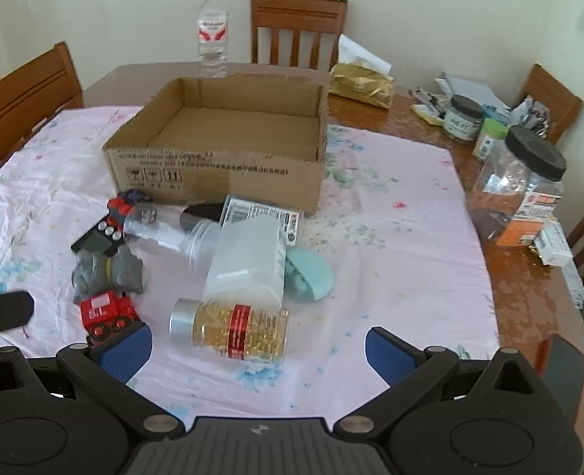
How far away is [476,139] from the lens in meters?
0.57

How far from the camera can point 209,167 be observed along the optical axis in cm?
33.6

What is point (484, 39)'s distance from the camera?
109.9cm

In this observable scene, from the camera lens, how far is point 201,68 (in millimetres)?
613

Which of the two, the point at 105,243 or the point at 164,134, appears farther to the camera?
the point at 164,134

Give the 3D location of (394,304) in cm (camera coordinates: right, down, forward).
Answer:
(10.2, 6.5, 31.4)

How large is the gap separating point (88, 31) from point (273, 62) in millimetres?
969

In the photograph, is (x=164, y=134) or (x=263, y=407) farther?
(x=164, y=134)

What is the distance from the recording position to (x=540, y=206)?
0.33 meters

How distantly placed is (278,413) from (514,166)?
36.6 centimetres

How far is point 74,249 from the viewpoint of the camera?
30.9 centimetres

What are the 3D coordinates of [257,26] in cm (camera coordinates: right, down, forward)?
(-11.8, -86.1, 115.0)

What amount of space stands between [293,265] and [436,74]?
1.40 meters

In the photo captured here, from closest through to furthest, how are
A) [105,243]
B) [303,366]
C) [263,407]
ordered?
[263,407], [303,366], [105,243]

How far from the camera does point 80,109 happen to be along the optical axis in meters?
0.54

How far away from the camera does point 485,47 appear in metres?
1.13

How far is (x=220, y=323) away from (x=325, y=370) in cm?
9.8

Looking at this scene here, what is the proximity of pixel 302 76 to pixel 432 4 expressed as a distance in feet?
2.95

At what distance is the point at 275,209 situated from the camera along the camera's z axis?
0.36 metres

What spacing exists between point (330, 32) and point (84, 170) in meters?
1.14

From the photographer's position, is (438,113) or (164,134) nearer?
(164,134)

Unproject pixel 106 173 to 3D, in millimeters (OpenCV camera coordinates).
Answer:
(-257, -93, 408)

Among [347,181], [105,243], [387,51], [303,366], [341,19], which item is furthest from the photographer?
[387,51]
